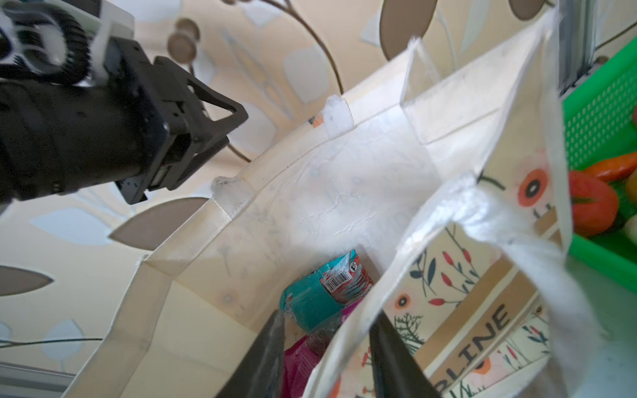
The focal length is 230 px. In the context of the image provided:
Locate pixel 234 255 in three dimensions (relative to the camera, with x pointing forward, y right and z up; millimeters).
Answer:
(258, -93, -59)

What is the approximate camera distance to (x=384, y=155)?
19.9cm

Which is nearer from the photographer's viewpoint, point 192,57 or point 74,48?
point 74,48

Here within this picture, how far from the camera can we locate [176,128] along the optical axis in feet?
0.483

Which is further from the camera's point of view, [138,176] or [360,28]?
[360,28]

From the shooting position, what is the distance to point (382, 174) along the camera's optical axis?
0.220 metres

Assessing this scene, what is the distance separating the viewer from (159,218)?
315mm

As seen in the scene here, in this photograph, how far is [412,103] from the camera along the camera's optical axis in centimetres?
14.3

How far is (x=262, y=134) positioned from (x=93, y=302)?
34.4cm

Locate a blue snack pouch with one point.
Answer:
[311, 299]

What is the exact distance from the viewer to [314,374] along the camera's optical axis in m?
0.078

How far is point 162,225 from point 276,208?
178mm

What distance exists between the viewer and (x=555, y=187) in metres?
0.136

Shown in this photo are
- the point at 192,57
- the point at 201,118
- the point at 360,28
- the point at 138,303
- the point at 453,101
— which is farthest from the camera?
the point at 360,28

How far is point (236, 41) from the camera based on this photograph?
250mm

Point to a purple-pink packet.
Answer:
(299, 360)

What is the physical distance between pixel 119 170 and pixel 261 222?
136mm

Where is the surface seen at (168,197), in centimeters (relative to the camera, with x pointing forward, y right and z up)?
(30.5, -19.7, 0.2)

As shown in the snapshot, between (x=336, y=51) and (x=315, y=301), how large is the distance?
0.295 m
